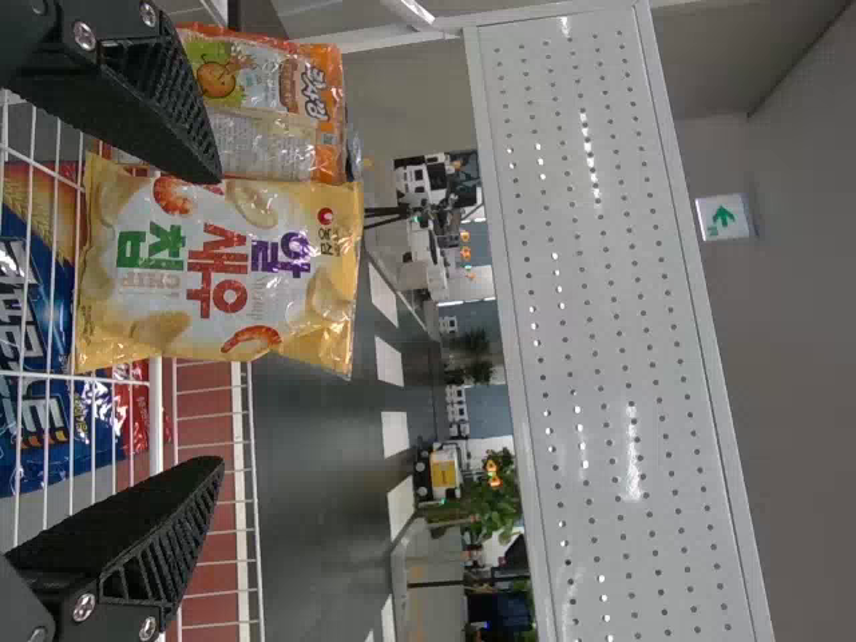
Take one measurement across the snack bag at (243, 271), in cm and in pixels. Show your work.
Actual size: about 22.4 cm
Edge pixels: (83, 262), (355, 278)
Size in pixels = sqrt((355 - 83)^2 + (278 - 262)^2) = 272 px
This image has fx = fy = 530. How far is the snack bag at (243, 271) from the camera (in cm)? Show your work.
Depth = focal length * actual size / size in pixels = 530 * 22.4 / 272 = 43.6 cm
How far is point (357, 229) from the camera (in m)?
0.510
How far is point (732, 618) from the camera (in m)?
0.434
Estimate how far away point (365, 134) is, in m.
2.525
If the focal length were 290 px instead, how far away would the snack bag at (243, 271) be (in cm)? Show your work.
Depth = focal length * actual size / size in pixels = 290 * 22.4 / 272 = 23.9 cm
